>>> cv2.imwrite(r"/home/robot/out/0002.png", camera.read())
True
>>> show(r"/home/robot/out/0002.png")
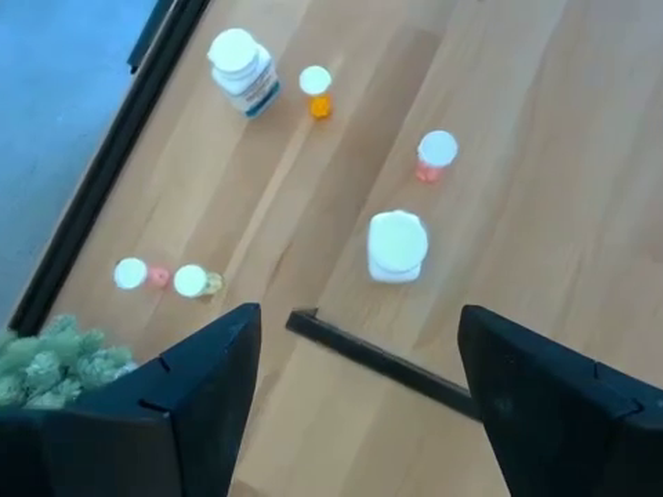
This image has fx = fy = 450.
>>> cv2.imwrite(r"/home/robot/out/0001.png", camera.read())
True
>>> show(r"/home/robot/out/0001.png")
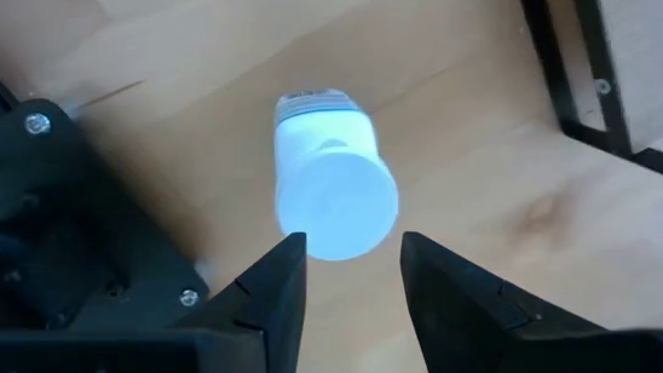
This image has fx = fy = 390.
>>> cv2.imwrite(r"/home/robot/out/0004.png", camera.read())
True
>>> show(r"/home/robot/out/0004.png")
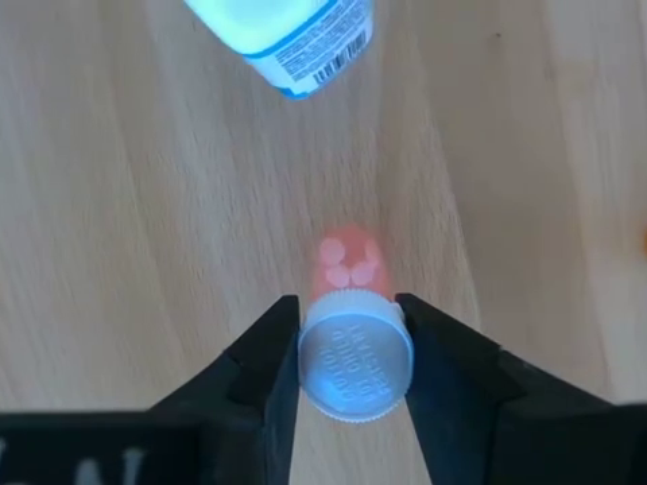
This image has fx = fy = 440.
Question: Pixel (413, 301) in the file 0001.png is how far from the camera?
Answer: 94 mm

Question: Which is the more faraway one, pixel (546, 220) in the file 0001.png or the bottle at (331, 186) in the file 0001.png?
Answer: pixel (546, 220) in the file 0001.png

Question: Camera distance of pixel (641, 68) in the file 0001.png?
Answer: 164 mm

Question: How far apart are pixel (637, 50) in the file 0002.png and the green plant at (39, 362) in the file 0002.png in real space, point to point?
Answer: 545 mm

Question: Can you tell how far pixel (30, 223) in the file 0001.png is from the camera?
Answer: 160 mm

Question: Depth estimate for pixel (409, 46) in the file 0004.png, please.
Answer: 138 mm

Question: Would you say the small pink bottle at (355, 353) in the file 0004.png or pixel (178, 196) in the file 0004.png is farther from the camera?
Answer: pixel (178, 196) in the file 0004.png

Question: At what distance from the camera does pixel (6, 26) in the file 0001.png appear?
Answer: 166 mm

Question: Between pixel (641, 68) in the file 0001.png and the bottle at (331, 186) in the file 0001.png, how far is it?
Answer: 143 mm

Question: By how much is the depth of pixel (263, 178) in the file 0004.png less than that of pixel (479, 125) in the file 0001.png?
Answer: 65 mm

